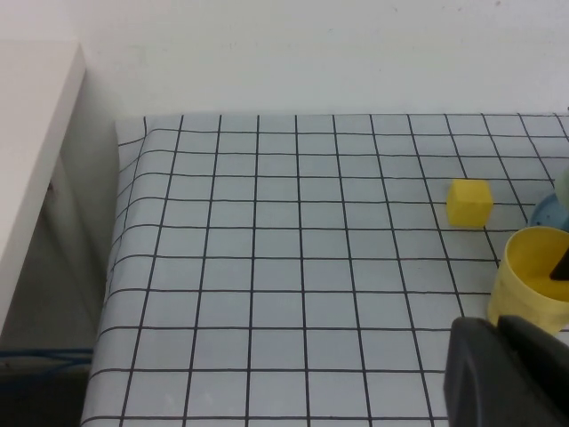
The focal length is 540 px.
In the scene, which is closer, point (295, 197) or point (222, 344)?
point (222, 344)

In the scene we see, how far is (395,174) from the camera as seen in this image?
2.156 ft

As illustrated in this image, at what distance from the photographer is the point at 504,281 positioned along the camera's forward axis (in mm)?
481

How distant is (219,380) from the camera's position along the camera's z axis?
1.527 feet

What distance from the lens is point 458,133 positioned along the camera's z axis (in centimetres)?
71.7

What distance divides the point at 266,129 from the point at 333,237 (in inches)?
8.10

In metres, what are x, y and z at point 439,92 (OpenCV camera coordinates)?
(0.204, -0.169, 0.722)

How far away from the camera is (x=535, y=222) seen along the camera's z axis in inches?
23.57

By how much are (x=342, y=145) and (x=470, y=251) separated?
8.43 inches

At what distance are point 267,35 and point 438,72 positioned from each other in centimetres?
22.6

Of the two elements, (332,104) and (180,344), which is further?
(332,104)

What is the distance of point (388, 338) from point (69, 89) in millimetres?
438

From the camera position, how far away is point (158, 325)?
501 mm

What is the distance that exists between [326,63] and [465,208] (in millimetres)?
255

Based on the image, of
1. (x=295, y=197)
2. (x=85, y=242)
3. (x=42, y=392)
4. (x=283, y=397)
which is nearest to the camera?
(x=283, y=397)

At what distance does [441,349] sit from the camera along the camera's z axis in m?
0.492

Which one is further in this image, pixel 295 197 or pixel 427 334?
pixel 295 197

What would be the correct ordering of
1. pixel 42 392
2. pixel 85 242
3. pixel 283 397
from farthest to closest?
pixel 42 392 > pixel 85 242 > pixel 283 397

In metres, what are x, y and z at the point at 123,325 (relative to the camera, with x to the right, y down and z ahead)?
(-0.150, 0.098, 0.500)

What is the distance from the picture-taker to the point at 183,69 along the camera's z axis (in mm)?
686

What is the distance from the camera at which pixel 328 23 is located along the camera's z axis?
64.8cm

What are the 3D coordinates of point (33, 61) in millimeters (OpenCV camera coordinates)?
(-288, -180, 622)

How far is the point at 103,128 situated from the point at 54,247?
0.196 metres
